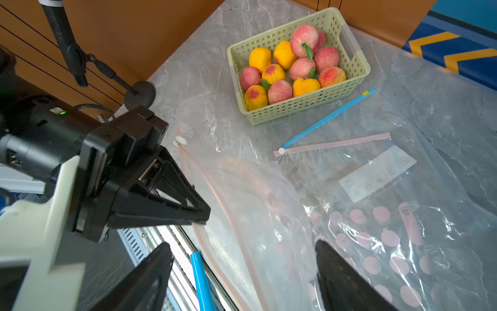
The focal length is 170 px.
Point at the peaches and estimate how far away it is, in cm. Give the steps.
Pixel: (304, 35)
Endpoints: (294, 30), (314, 49)
Apparent span = √((314 - 294)² + (49 - 30)²) = 28 px
Actual span ≈ 6.2 cm
Depth = focal length · actual span / apparent span = 170 · 6.2 / 28 = 37.6 cm
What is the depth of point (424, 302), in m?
0.31
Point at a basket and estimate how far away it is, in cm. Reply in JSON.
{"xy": [300, 106], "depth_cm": 44.0}
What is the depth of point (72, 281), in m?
0.09
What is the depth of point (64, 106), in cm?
14.1
